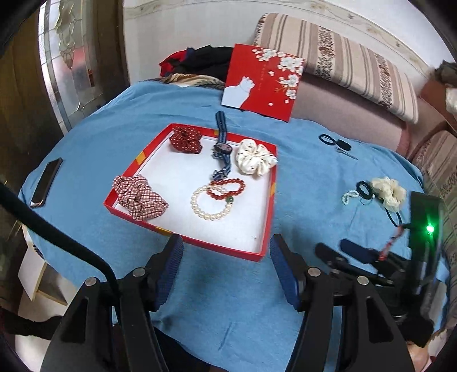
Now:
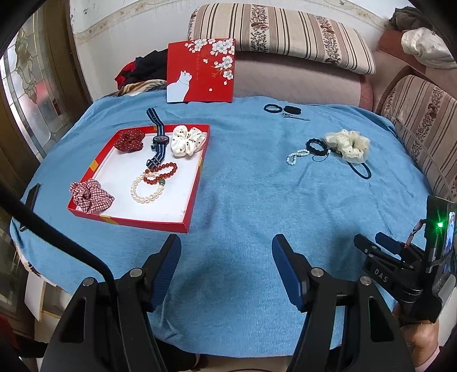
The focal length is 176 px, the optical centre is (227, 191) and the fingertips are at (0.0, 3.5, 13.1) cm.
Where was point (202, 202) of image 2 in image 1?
[271, 230]
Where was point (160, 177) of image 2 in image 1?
[229, 194]
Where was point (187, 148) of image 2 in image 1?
[260, 169]
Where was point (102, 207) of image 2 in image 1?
[154, 214]
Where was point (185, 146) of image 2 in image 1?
[258, 165]
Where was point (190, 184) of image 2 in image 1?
[261, 208]
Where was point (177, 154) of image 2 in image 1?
[246, 171]
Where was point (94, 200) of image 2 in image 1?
[146, 205]
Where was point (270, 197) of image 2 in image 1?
[329, 235]
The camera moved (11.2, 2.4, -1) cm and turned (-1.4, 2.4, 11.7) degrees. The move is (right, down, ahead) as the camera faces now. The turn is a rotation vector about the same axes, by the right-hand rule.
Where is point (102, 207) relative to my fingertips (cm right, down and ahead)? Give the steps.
Same point in image 1: (154, 214)
Lens distortion: too large to triangulate
Estimated depth ≈ 25.4 cm
Right of the camera ≈ -22.3 cm
Down from the camera ≈ 2.8 cm
From the fingertips = (right, down, depth) - fingertips = (-22.3, 2.8, 25.4) - (0.0, 3.5, 13.1) = (-22.3, -0.7, 12.3) cm
Would closing now pinch that exact spot? no
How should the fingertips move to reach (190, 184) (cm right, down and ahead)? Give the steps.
Same point in image 1: (261, 208)
Lens distortion: small
Without the rotation = (261, 208) rotated by (1.4, -2.4, -11.7) degrees = (256, 197)
Shift in x = 256 - 190 = 66 px
Pixels from centre = 256 - 227 = 29 px
Depth = (focal length · move right - pixels from centre · move ahead) / shift = (176 · 11.2 - 29 · (-1)) / 66 = (1971.2 - (-29)) / 66 = 2000.2 / 66 = 30.3 cm
Right of the camera ≈ -6.5 cm
Down from the camera ≈ -1.3 cm
From the fingertips = (right, down, depth) - fingertips = (-6.5, -1.3, 30.3) - (0.0, 3.5, 13.1) = (-6.5, -4.8, 17.2) cm
Would closing now pinch that exact spot? no
